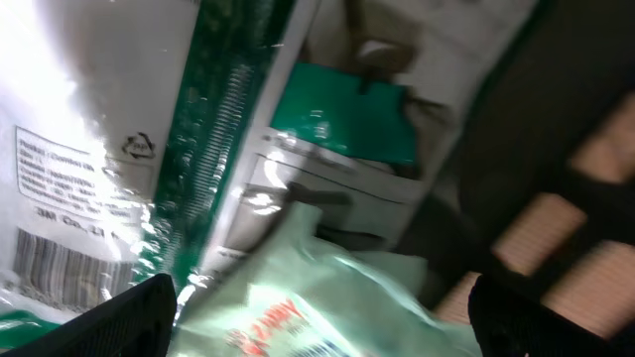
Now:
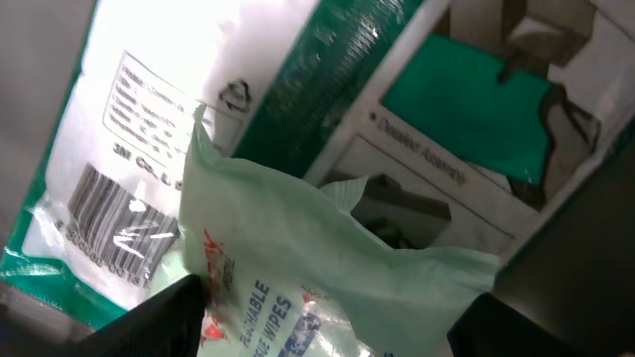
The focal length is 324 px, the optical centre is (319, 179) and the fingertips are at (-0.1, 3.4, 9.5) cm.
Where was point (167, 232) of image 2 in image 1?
[115, 271]
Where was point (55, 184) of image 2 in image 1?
out of view
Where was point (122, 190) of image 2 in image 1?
[60, 246]
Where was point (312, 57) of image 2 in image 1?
[198, 98]
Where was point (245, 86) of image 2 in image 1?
[144, 136]
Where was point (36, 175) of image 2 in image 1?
out of view
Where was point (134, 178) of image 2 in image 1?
[66, 234]
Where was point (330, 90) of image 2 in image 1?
[224, 124]
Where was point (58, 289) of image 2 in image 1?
[29, 335]
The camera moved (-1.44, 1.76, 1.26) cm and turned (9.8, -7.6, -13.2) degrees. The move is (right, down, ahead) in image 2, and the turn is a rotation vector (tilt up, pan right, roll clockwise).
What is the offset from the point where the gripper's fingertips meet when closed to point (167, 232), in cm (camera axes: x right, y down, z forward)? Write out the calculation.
In image 1: (115, 271)
Lens distortion: small
Corrected for the turn = (115, 271) rotated by (-9.8, 7.6, 13.2) degrees = (141, 280)
Parallax in y = 280 - 232 = 48 px
Pixels from centre = 280 - 179 = 101 px
Depth = (focal length × move down - pixels from centre × move ahead) / parallax = (324 × 1.76 - 101 × 1.26) / 48 = (570.24 - 127.26) / 48 = 442.98 / 48 = 9.2 cm
Right of the camera = (x - centre x) × depth / focal length = (167 - 319) × 9.2 / 324 = -4.3 cm
Down from the camera = (y - centre y) × depth / focal length = (232 - 179) × 9.2 / 324 = 1.5 cm
From the fingertips = (right, down, depth) - fingertips = (-4.3, 1.5, 9.2) - (-0.1, 3.4, 9.5) = (-4.2, -1.9, -0.3) cm
Between the fingers? maybe
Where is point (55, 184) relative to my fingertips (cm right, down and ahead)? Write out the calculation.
In image 1: out of view, so can't triangulate
Estimated depth ≈ 10.2 cm
Right of the camera ≈ -8.5 cm
Down from the camera ≈ 0.2 cm
From the fingertips = (right, down, depth) - fingertips = (-8.5, 0.2, 10.2) - (-0.1, 3.4, 9.5) = (-8.4, -3.2, 0.7) cm
Between the fingers? no
